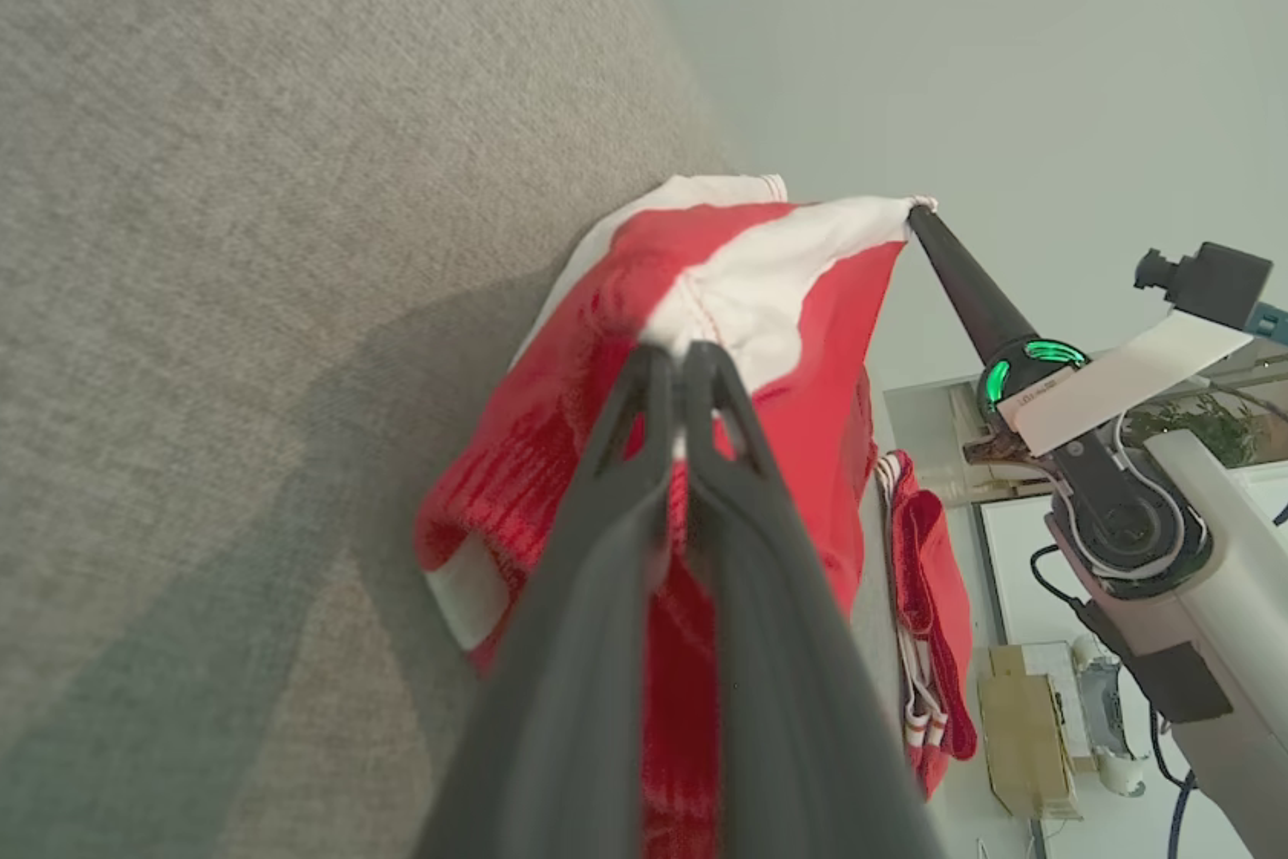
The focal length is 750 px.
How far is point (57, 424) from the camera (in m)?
0.089
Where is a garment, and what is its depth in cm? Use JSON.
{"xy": [930, 593], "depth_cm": 46.1}
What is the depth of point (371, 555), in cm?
12.5
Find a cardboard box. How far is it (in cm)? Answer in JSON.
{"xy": [1031, 769], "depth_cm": 289.7}
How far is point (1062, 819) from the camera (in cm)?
333.8
